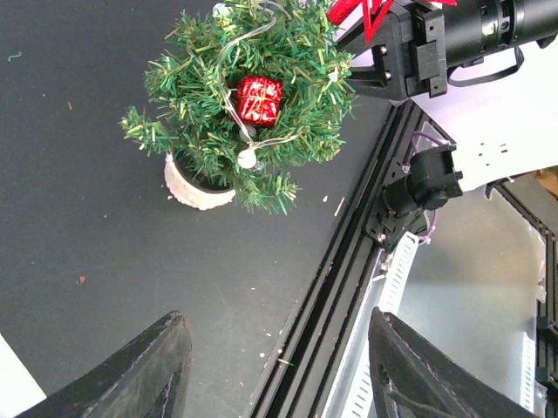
By how much, and which way, is the red foil ornament located at (258, 93) off to the side of the gripper? [centimeters]

Left: 2.0 centimeters

Compared with the jaws, is the red star topper on the left or the right?

Right

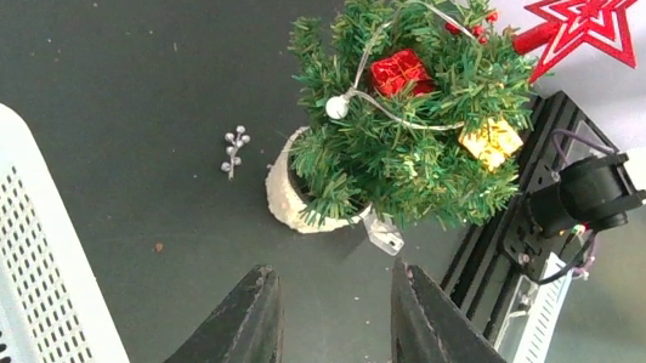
By how much, and which way, is the tiny silver berry sprig located at (236, 140) off to the side of the gripper? [centimeters]

Left: 11.1 centimeters

Compared with the jaws, is the red gift-box ornament located at (401, 69) on the left or the right?

Right

